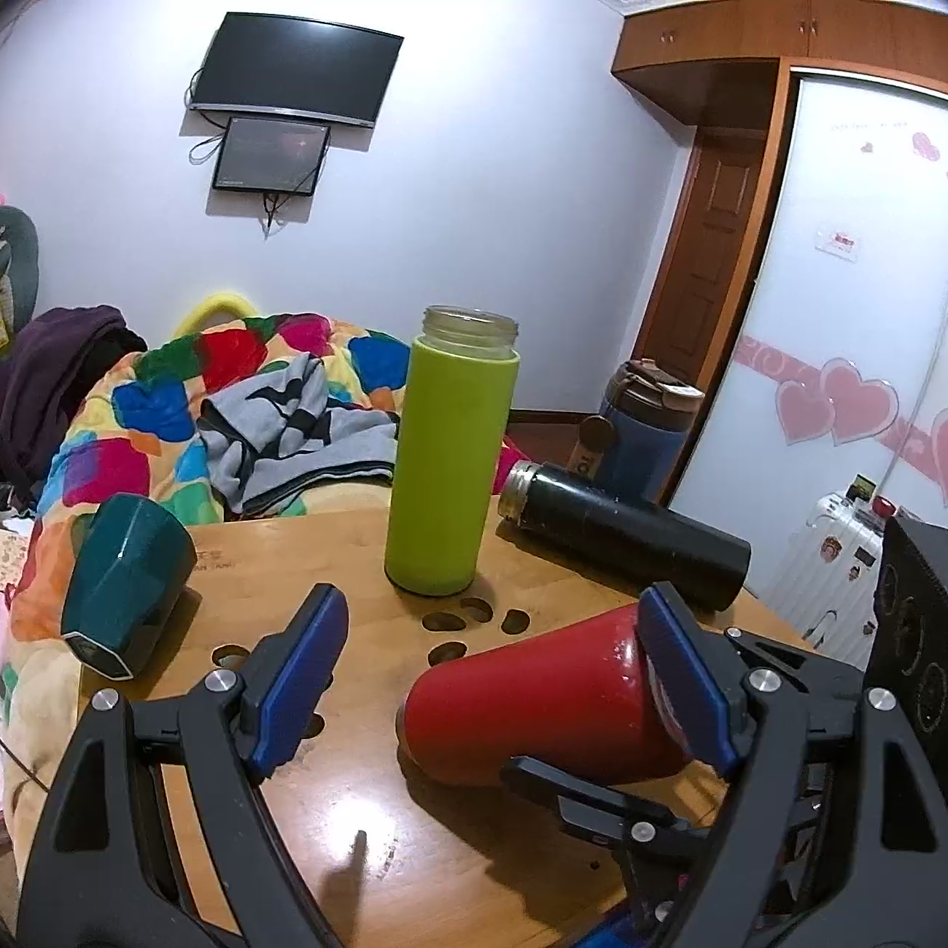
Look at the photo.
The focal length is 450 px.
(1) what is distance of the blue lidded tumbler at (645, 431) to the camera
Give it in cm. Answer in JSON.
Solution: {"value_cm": 35.2}
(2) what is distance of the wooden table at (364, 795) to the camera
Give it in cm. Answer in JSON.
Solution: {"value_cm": 16.1}
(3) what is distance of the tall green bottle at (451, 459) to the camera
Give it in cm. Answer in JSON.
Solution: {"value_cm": 25.0}
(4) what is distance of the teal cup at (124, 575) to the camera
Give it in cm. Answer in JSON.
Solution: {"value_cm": 16.4}
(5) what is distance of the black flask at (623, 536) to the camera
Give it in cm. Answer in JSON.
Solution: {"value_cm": 33.5}
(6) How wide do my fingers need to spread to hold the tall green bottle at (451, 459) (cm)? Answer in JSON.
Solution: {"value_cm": 5.9}
